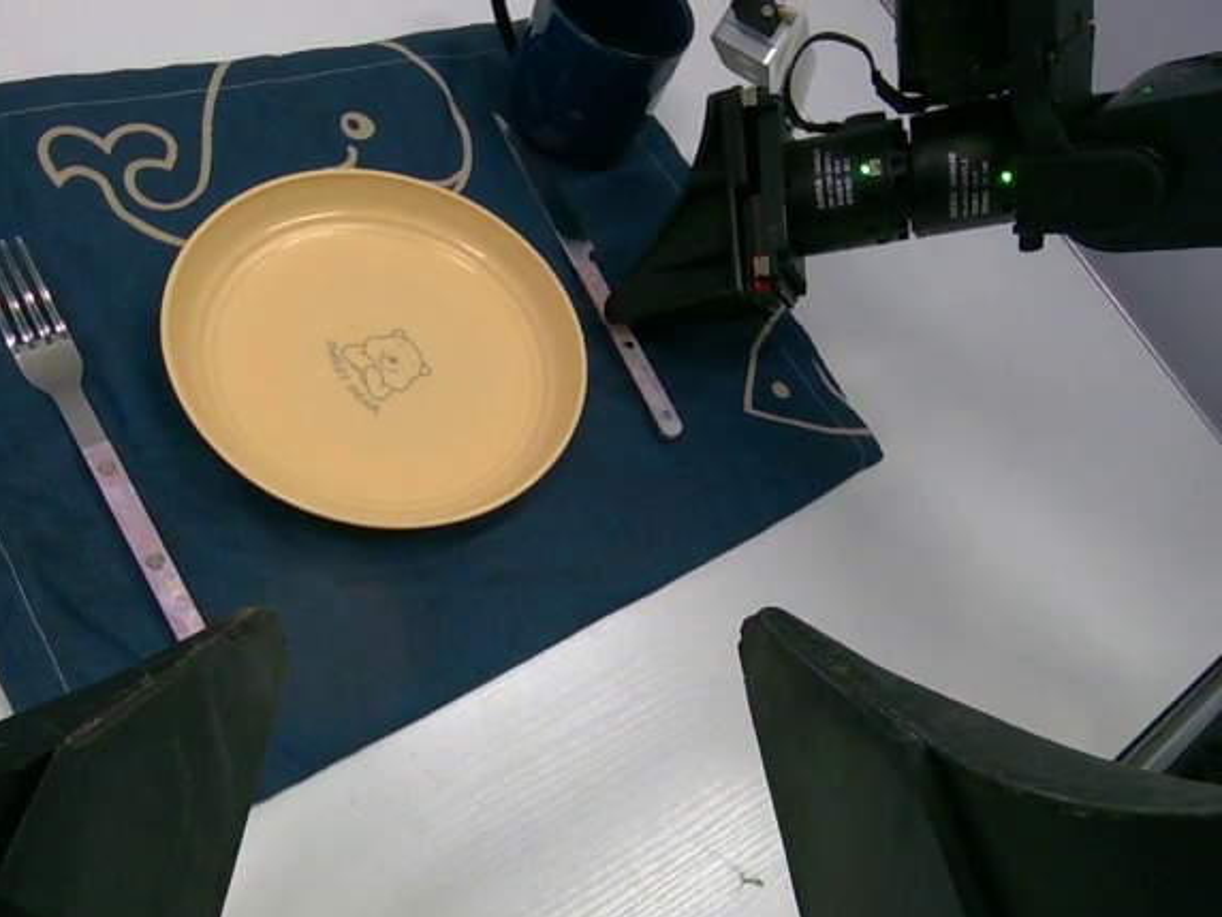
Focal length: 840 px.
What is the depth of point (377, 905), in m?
0.324
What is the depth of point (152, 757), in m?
0.100
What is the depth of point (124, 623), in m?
0.331
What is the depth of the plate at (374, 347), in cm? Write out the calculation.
Actual size ≈ 19.5 cm
Opposite edges: (170, 281), (577, 417)
Size in the image = √((577 - 170)² + (417 - 281)²) = 429 px
Distance from the camera = focal length × actual size / size in the image = 840 × 19.5 / 429 = 38.2 cm
